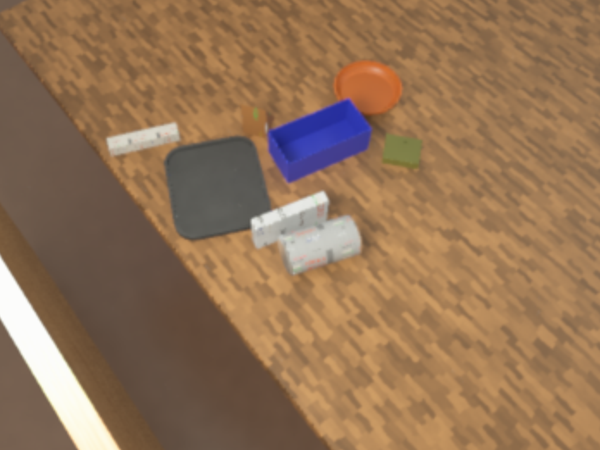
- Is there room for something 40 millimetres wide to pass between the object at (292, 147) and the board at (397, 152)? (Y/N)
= N
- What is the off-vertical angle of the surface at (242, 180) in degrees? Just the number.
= 90
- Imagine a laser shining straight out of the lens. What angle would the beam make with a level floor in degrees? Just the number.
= 62
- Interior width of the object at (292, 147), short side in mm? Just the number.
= 75
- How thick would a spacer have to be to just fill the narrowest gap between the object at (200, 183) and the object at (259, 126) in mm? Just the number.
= 15
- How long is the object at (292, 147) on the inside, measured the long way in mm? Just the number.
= 158
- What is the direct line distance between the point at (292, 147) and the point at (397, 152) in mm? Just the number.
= 187
